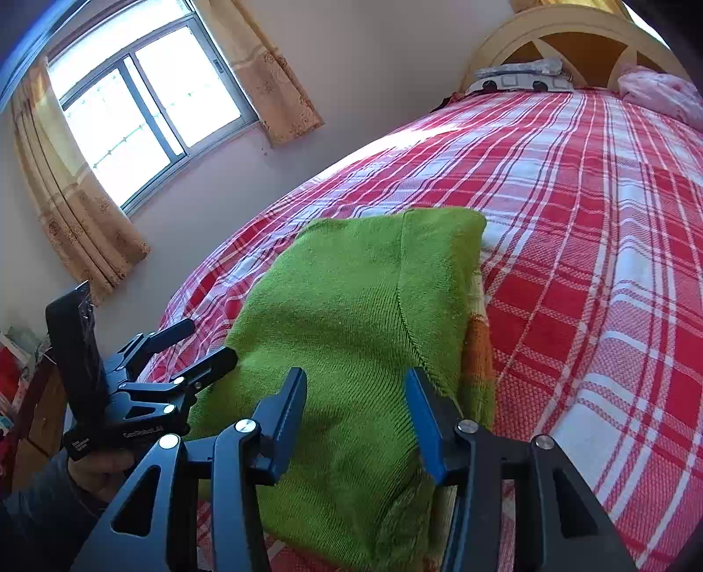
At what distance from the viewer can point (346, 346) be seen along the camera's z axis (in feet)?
0.476

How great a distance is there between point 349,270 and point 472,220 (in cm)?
9.9

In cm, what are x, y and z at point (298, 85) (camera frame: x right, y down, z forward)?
(-29.4, -115.0, 106.0)

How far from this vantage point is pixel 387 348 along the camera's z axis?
0.128m

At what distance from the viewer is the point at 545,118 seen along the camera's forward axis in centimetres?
42.7

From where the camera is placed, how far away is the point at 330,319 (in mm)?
161

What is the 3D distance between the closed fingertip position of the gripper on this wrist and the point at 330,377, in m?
0.016

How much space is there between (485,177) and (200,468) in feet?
1.310

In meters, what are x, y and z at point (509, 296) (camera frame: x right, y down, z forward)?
(0.113, -0.005, 0.174)

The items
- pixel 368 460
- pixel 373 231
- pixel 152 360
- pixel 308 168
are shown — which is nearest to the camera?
pixel 368 460

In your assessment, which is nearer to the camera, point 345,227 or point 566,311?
point 566,311

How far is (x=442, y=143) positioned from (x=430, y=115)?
1.692 feet

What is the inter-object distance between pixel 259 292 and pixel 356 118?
5.553 feet

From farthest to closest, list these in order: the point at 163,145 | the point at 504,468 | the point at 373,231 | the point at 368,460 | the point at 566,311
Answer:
the point at 163,145
the point at 373,231
the point at 566,311
the point at 368,460
the point at 504,468

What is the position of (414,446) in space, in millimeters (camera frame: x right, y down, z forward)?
(23, 56, 92)

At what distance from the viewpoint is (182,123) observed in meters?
1.010

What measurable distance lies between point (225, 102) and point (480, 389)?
1750 millimetres

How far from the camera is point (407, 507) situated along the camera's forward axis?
7.9 cm

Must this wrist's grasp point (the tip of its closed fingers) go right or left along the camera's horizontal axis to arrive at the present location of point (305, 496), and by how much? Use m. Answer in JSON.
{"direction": "left", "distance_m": 0.025}

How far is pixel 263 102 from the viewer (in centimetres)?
105.0

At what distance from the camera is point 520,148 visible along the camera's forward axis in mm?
327

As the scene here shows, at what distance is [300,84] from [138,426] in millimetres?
1707

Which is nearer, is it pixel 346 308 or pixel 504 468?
pixel 504 468

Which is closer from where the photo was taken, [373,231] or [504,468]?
[504,468]

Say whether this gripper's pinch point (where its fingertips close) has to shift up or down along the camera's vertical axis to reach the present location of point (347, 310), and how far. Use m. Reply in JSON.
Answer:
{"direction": "up", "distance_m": 0.032}

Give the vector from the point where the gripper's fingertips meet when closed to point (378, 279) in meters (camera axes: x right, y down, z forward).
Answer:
(0.015, -0.052, 0.044)

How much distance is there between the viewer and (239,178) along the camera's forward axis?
1243 mm
